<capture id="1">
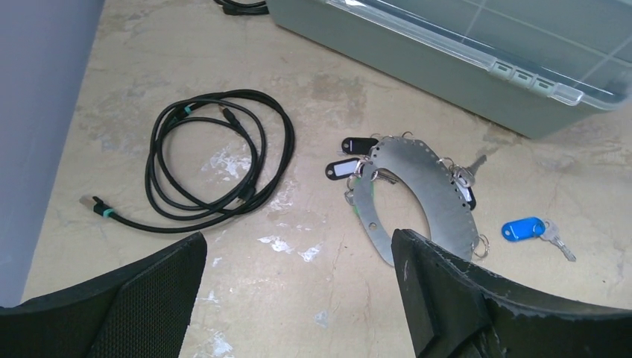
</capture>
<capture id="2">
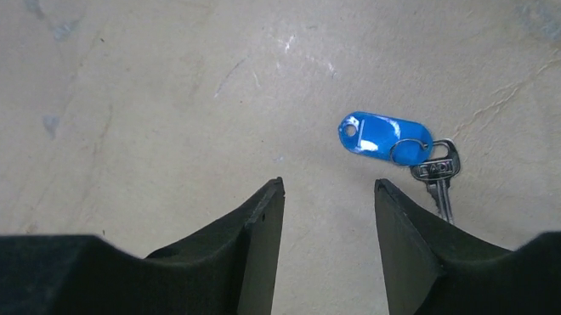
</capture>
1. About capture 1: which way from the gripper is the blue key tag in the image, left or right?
right
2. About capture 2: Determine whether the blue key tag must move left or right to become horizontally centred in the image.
left
